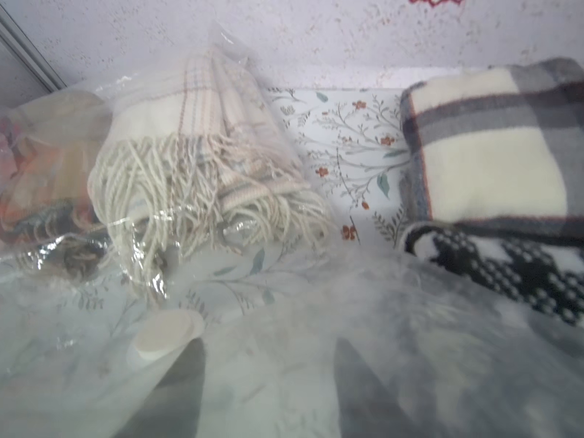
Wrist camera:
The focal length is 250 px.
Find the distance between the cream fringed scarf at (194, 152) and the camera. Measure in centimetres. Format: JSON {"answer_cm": 24.3}
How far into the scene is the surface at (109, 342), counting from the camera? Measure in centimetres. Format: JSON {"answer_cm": 22.3}
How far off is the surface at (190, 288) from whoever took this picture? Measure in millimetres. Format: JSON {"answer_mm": 241}
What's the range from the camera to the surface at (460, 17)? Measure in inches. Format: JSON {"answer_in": 12.9}
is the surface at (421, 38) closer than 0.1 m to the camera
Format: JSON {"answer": false}
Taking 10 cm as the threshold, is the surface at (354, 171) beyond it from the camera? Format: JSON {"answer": true}
